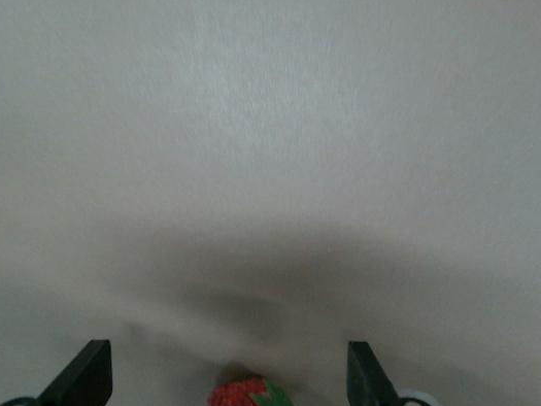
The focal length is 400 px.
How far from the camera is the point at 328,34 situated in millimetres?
167

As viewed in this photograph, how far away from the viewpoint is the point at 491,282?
0.173 metres

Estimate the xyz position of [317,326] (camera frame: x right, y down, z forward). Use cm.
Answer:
(2.1, 5.4, 17.7)

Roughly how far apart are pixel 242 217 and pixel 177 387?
84 millimetres

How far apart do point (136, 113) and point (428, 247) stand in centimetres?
13.9

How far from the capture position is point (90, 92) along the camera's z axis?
172mm

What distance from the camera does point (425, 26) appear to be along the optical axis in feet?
0.543

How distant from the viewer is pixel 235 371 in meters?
0.179

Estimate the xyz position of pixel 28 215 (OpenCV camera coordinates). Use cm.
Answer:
(-11.0, 0.6, 17.7)

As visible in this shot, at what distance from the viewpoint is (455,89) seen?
0.548 ft

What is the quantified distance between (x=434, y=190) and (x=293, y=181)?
60mm

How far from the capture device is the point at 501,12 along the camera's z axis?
16.4 centimetres

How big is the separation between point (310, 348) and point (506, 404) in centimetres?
8.8

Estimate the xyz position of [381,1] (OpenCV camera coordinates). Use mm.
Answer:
(46, -83, 165)

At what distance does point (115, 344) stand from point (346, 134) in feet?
0.458

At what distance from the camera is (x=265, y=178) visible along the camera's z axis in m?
0.172

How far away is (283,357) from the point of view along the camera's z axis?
178 mm

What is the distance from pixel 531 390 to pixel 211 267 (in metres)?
0.148
